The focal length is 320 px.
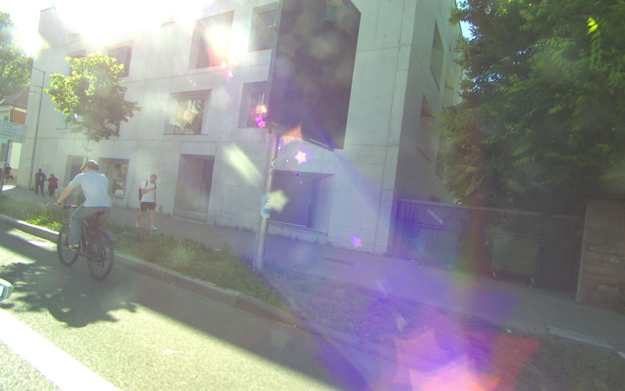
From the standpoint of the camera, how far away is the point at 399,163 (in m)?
10.8

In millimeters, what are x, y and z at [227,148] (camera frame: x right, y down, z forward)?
(-3910, -2408, 14444)

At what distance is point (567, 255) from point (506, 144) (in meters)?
4.11

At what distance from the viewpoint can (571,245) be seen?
8.76 meters

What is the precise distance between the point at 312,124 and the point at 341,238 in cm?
588

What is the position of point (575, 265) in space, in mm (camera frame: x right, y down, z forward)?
(6955, 1557, 8534)

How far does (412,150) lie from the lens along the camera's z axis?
12.2m

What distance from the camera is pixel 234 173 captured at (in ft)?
46.4

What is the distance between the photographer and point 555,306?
6.47 meters

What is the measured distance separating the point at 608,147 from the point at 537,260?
3976 millimetres

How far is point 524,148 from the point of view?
6838 mm

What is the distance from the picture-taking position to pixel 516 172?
707 cm

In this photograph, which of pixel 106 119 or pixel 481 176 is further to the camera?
pixel 106 119

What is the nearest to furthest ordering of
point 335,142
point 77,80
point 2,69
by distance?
1. point 335,142
2. point 77,80
3. point 2,69

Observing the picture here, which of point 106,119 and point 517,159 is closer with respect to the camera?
point 517,159

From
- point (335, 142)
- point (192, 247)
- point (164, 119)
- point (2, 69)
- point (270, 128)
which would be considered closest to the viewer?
point (270, 128)

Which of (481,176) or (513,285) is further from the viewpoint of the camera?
(513,285)

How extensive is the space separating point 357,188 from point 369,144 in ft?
5.05

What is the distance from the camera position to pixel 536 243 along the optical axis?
8308mm

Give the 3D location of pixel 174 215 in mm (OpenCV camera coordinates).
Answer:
(-6894, 551, 15874)

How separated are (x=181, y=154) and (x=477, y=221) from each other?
1347 cm

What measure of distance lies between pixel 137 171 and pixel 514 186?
57.9 feet

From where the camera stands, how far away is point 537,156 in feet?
20.9
